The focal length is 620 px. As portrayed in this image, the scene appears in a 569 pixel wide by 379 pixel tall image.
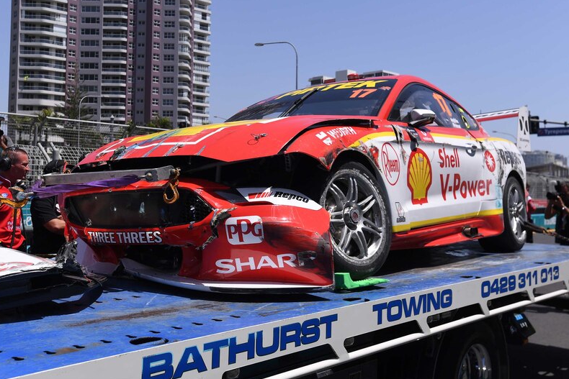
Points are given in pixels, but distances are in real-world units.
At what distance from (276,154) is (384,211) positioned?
1153 millimetres

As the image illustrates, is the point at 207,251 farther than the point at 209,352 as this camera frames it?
Yes

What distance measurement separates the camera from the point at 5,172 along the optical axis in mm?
4674

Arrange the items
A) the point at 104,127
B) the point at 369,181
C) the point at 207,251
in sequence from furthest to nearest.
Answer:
the point at 104,127
the point at 369,181
the point at 207,251

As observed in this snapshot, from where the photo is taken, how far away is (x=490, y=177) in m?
5.57

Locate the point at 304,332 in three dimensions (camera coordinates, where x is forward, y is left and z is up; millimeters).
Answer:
(2645, -84, -607)

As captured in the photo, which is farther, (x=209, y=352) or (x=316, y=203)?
(x=316, y=203)

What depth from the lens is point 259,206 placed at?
326 cm

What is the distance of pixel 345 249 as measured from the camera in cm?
376

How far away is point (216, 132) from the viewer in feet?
11.5

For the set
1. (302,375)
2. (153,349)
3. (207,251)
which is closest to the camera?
(153,349)

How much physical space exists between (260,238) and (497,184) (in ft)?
10.6

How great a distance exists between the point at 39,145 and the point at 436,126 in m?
7.14

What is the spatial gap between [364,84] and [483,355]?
7.21 ft

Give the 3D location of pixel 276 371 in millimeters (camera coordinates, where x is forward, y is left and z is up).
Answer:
(2651, 35, -775)

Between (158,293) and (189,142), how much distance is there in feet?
2.76

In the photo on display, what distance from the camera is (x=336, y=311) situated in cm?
282

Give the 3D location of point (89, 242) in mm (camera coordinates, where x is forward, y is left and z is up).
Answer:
(3759, 1178, -322)

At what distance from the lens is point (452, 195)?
4955 mm

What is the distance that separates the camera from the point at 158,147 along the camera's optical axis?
349 centimetres

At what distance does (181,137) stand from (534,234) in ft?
69.0

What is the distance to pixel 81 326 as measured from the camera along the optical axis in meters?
2.51

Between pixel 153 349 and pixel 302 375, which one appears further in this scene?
pixel 302 375
